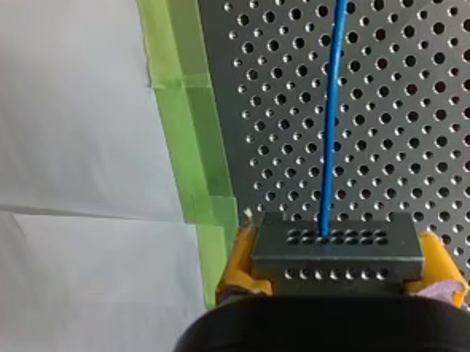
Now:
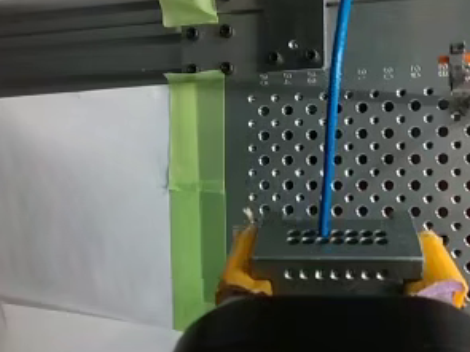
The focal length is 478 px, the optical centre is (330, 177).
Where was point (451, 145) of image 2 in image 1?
[447, 13]
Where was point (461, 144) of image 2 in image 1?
[457, 10]
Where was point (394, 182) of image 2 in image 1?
[387, 59]
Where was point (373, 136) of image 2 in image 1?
[362, 9]
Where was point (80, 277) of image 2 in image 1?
[82, 183]
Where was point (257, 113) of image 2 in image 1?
out of view
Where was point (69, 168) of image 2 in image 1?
[43, 73]
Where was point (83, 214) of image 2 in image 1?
[70, 120]
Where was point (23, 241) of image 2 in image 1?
[16, 152]
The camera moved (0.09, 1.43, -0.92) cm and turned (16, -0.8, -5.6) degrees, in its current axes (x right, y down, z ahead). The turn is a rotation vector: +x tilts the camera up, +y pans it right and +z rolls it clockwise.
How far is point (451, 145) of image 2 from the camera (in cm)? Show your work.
Match in image 1: (447, 13)
Lens distortion: small
With the camera's turn undone = (447, 13) rotated by (-16, 0.8, 5.6) degrees = (456, 164)
Disparity in y = 164 − 145 = 19 px
Pixels from centre = 164 − 177 = -13 px
Depth = (focal length × move down − pixels from centre × move ahead) ÷ disparity = (478 × 1.43 − (-13) × (-0.92)) ÷ 19 = (683.54 − 11.96) ÷ 19 = 671.58 ÷ 19 = 35.3 cm
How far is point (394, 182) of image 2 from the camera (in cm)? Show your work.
Match in image 1: (387, 59)
Lens distortion: small
With the camera's turn undone = (387, 59) rotated by (-16, 0.8, 5.6) degrees = (397, 201)
Disparity in y = 201 − 182 = 19 px
Pixels from centre = 201 − 177 = 24 px
Depth = (focal length × move down − pixels from centre × move ahead) ÷ disparity = (478 × 1.43 − 24 × (-0.92)) ÷ 19 = (683.54 − (-22.08)) ÷ 19 = 705.62 ÷ 19 = 37.1 cm
